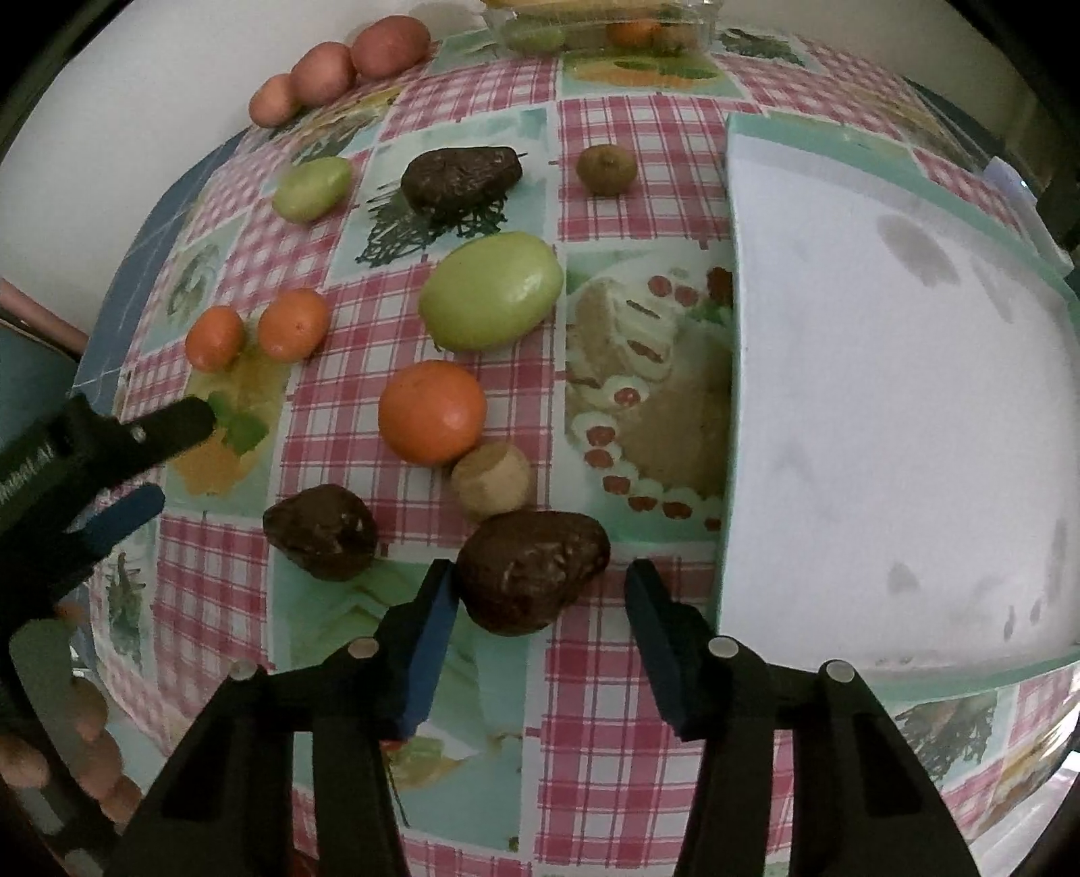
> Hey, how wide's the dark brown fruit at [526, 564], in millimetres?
42
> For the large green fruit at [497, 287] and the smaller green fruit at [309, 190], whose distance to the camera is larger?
smaller green fruit
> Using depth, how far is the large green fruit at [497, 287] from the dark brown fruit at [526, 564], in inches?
3.4
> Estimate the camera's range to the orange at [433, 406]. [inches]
4.8
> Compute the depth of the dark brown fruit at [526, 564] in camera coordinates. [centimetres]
10.5
